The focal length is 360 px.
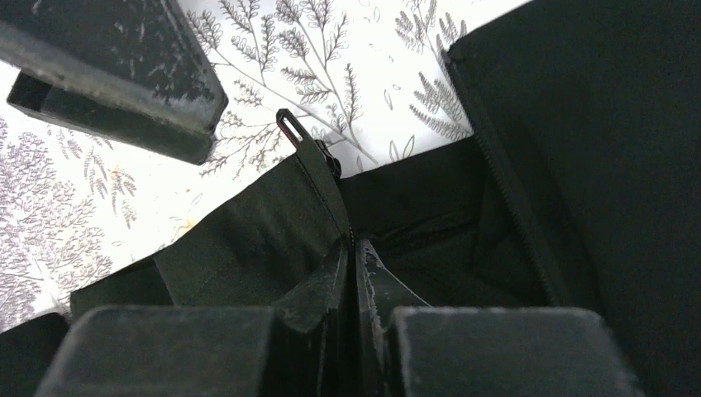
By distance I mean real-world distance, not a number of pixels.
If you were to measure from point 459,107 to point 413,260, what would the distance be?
0.066 m

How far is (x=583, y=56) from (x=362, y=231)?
107 millimetres

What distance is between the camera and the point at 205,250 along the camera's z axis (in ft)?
0.567

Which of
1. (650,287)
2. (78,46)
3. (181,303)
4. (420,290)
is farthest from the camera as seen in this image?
(181,303)

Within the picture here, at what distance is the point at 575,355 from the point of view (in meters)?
0.031

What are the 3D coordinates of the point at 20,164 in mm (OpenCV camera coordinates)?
(-187, -22, 199)

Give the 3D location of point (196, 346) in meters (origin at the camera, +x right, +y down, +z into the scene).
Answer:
(-0.014, 0.013, 0.032)

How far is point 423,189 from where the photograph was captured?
14.8cm

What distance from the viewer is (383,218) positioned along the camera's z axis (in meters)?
0.152

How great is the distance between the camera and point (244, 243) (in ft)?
0.550

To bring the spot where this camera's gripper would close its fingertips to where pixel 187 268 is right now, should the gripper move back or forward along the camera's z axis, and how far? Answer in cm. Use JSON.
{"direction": "forward", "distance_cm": 2.6}

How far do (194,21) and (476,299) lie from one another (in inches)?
7.22

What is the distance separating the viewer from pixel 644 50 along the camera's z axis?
124 mm

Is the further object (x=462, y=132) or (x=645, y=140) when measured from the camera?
(x=462, y=132)

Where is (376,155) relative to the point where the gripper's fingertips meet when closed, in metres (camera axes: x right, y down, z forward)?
(0.011, -0.039, 0.006)

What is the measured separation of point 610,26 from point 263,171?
150 millimetres

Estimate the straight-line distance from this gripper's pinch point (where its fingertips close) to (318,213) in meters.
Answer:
0.021

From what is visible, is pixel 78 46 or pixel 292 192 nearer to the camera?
pixel 78 46

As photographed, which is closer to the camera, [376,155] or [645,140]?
[645,140]

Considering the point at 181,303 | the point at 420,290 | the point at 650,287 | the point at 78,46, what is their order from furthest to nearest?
the point at 181,303 → the point at 420,290 → the point at 650,287 → the point at 78,46

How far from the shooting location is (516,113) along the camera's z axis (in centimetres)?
13.2

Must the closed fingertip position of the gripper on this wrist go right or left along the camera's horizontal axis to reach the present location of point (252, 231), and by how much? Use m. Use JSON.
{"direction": "left", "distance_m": 0.046}

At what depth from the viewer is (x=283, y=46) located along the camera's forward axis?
164 mm

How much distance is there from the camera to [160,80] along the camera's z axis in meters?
0.089

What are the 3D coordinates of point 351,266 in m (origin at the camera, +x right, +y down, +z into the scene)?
(-0.001, 0.020, 0.114)

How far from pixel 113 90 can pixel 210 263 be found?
10.5 centimetres

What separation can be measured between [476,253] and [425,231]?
2.2 centimetres
